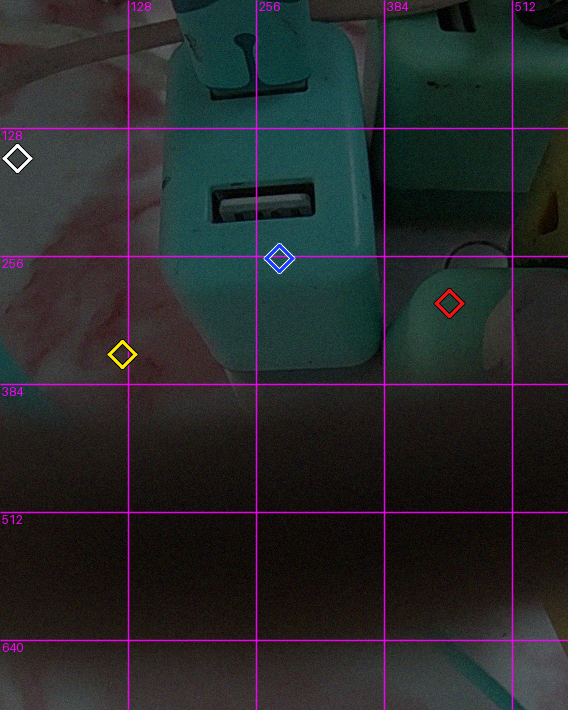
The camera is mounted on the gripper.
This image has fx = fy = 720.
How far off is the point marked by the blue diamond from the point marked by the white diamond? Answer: 12.0 centimeters
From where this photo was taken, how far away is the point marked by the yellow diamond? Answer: 15.7 centimeters
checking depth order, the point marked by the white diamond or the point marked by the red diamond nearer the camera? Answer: the point marked by the red diamond
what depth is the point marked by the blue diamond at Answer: 8.3 centimeters
